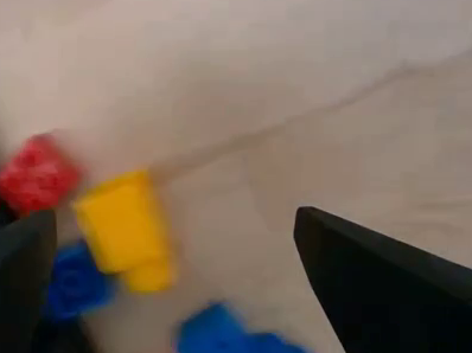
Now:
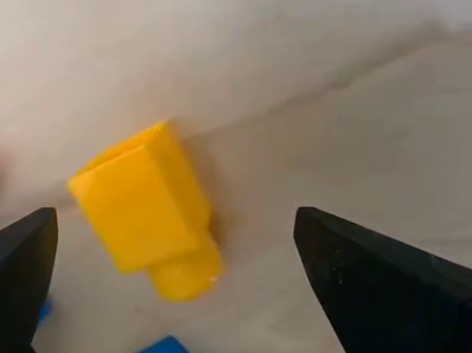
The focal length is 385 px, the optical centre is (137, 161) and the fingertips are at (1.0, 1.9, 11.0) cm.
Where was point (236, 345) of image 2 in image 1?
[271, 303]
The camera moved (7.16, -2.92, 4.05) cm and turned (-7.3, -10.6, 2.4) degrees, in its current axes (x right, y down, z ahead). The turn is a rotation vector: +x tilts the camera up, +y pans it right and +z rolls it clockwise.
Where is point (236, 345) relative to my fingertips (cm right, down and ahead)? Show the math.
Match in image 1: (271, 303)
Lens distortion: small
Without the rotation = (271, 303) rotated by (7.3, 10.6, -2.4) degrees = (356, 252)
Parallax in x = 356 - 236 = 120 px
Pixels from centre = 356 - 137 = 219 px
Depth = (focal length * move right - pixels from centre * move ahead) / parallax = (385 * 7.16 - 219 * 4.05) / 120 = (2756.6 - 886.95) / 120 = 1869.65 / 120 = 15.6 cm
Right of the camera = (x - centre x) * depth / focal length = (236 - 137) * 15.6 / 385 = 4.0 cm
Down from the camera = (y - centre y) * depth / focal length = (345 - 161) * 15.6 / 385 = 7.5 cm
Offset = (right, down, depth) - fingertips = (4.0, 7.5, 15.6) - (1.0, 1.9, 11.0) = (3.0, 5.6, 4.6) cm
Between the fingers? no
